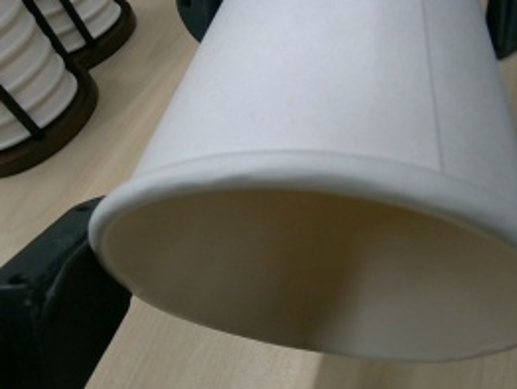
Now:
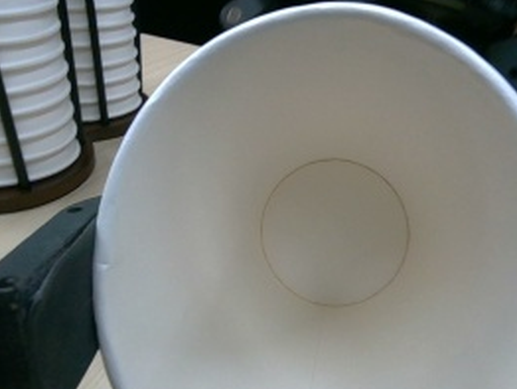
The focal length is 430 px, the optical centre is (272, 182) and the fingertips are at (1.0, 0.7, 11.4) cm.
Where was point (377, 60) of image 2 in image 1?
out of view
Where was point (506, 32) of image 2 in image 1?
out of view
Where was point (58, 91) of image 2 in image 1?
[21, 28]
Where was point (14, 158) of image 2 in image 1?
[14, 112]
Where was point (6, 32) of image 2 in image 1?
out of view
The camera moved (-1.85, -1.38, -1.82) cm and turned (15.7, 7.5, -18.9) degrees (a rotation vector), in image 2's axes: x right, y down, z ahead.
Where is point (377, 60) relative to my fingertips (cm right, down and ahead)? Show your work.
Same point in image 1: out of view, so can't triangulate
Depth ≈ 7.9 cm
Right of the camera = (x - centre x) × depth / focal length = (377 - 272) × 7.9 / 430 = 1.9 cm
Down from the camera = (y - centre y) × depth / focal length = (60 - 182) × 7.9 / 430 = -2.2 cm
From the fingertips = (right, down, depth) - fingertips = (1.9, -2.2, 7.9) - (1.0, 0.7, 11.4) = (0.9, -2.9, -3.5) cm
If I closed now, would that point be between the fingertips? no
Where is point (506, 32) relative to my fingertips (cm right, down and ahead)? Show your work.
Same point in image 1: out of view, so can't triangulate
Depth ≈ 13.0 cm
Right of the camera = (x - centre x) × depth / focal length = (506 - 272) × 13.0 / 430 = 7.1 cm
Down from the camera = (y - centre y) × depth / focal length = (32 - 182) × 13.0 / 430 = -4.5 cm
From the fingertips = (right, down, depth) - fingertips = (7.1, -4.5, 13.0) - (1.0, 0.7, 11.4) = (6.1, -5.2, 1.6) cm
If I closed now, would that point be between the fingertips? no
